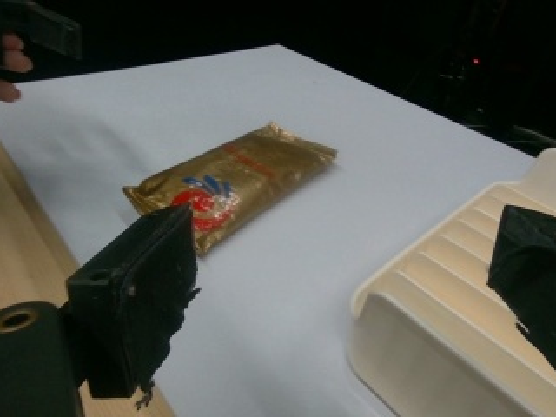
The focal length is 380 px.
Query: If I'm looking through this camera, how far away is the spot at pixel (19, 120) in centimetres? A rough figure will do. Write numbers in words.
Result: Forty-four centimetres
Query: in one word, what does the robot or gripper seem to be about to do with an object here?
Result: grasping
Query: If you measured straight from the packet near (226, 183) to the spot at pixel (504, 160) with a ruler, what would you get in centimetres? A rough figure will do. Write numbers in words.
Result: Thirty-five centimetres
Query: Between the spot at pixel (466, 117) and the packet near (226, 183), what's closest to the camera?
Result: The packet near (226, 183)
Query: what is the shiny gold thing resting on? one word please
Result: table
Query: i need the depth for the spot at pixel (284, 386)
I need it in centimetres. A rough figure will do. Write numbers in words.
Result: Twenty-two centimetres
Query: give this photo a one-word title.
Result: packet
